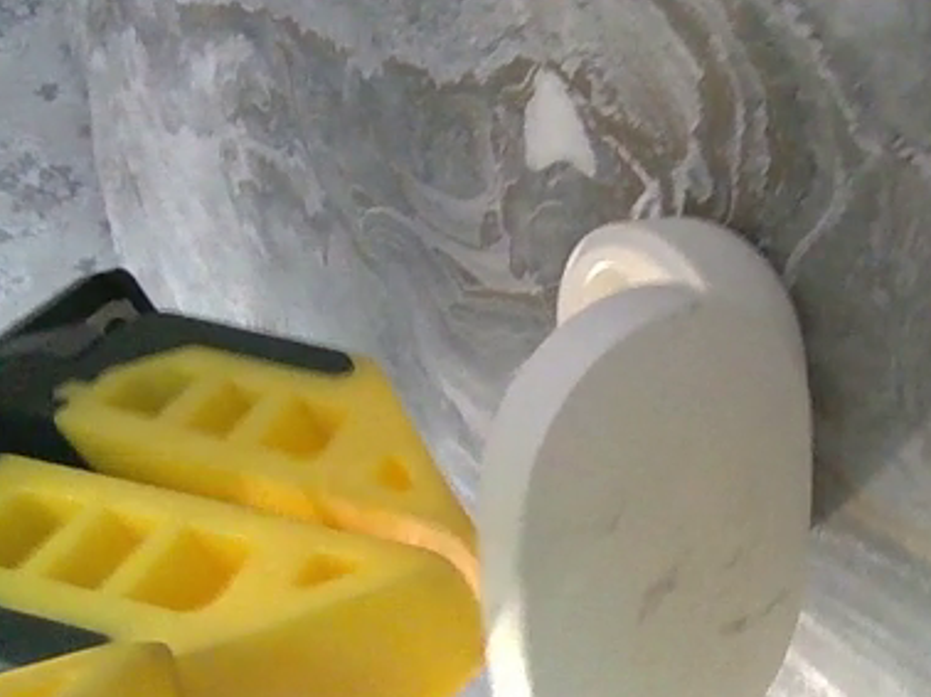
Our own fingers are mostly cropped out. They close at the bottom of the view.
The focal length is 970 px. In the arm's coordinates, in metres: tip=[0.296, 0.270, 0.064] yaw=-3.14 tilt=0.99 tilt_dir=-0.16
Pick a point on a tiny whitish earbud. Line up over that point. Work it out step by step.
Tiny whitish earbud: at (651, 515)
Going straight down, the gripper lands at: (670, 652)
Offset right in the image ≈ -0.004 m
Offset up in the image ≈ 0.013 m
Image right, in the arm's axes = (cos(yaw), sin(yaw)) = (cos(-3.14), sin(-3.14)) = (-1.000, -0.002)
Image up, in the arm's axes = (-sin(yaw), cos(yaw)) = (0.002, -1.000)
Move = offset right × image right + offset up × image up = -0.004 × (-1.000, -0.002) + 0.013 × (0.002, -1.000) = (0.004, -0.013) m
Goal = tip + move = (0.296, 0.270) + (0.004, -0.013) = (0.300, 0.257) m
Distance to move = √(0.004² + (-0.013)²) = 0.014 m
Already lined up (within 0.02 m)? 0.014 < 0.02, so yes
